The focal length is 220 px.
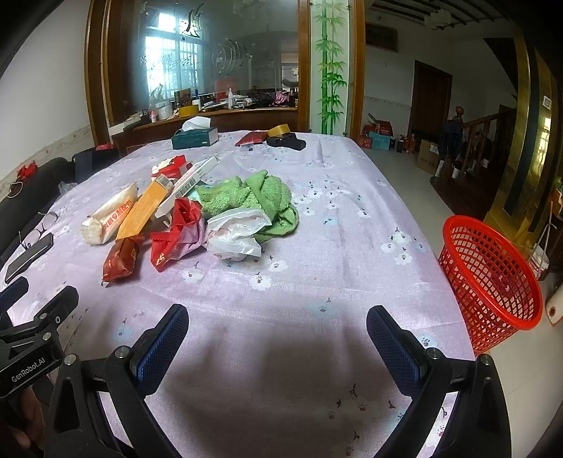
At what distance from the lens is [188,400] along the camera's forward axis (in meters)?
0.112

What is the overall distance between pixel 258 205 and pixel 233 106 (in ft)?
3.074

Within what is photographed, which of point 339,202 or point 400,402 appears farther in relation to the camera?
point 339,202

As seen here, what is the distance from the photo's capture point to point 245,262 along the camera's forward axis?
22.5 cm

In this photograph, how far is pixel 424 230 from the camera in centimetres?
157.2

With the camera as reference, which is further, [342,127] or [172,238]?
[342,127]

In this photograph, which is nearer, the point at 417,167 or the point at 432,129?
the point at 417,167

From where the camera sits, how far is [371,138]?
3442mm

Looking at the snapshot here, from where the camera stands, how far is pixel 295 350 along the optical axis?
14.6cm

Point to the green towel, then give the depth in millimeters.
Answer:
[253, 197], 221 millimeters

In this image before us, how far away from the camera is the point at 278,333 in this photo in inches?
6.25

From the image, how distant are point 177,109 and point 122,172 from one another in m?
0.717

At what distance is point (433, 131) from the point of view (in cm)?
322.4

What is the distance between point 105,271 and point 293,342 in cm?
21.0

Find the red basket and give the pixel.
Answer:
[493,278]

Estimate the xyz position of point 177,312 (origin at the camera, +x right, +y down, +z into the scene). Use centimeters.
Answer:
(-4.7, 3.3, 9.0)

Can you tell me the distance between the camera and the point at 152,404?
104mm

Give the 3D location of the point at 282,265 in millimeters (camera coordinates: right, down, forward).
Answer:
(5, 22, 219)

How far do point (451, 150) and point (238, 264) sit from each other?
10.310 ft
